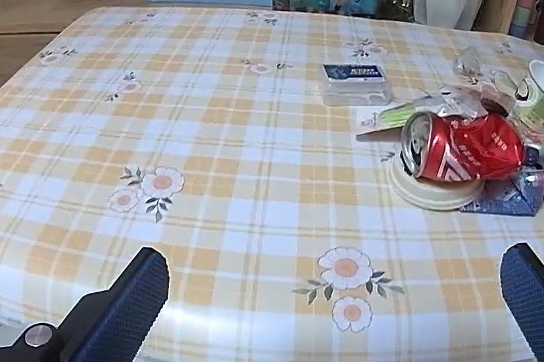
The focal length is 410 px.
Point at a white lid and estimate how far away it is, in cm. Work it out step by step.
Pixel: (428, 197)
Edge pixels: (387, 176), (472, 201)
Span in pixels = sqrt((472 - 387)^2 + (201 - 176)^2) = 89 px
True span: about 7.9 cm
Depth = focal length * true span / span in pixels = 410 * 7.9 / 89 = 36.4 cm
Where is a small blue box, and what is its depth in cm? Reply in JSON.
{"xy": [353, 80], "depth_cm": 46.1}
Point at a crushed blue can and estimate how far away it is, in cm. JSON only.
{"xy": [524, 184], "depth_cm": 34.5}
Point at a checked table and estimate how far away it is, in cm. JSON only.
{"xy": [199, 153], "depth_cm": 37.2}
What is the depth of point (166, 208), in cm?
31.2
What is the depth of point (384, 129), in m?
0.423
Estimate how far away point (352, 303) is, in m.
0.263
